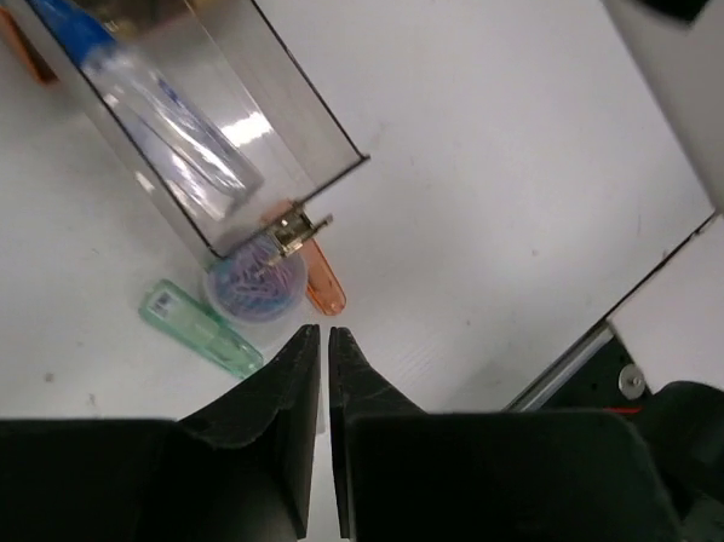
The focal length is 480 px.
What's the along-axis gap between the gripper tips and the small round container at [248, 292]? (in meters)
0.087 m
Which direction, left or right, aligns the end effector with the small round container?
left
